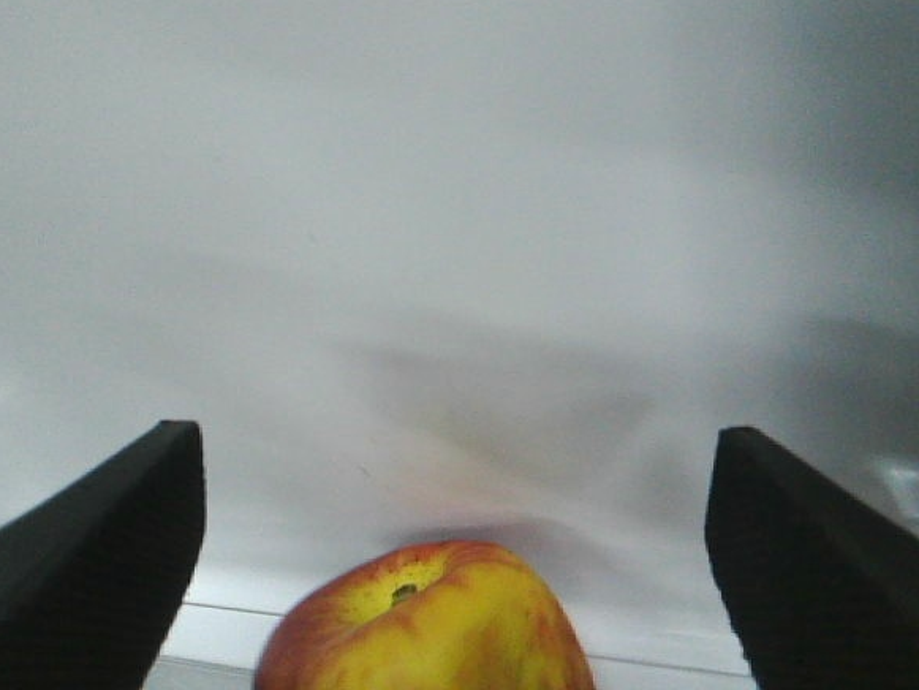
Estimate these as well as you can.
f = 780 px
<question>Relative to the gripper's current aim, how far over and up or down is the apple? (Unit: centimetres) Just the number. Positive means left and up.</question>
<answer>(+0.2, -5.3)</answer>
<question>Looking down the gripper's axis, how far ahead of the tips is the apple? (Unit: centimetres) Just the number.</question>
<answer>2.8</answer>
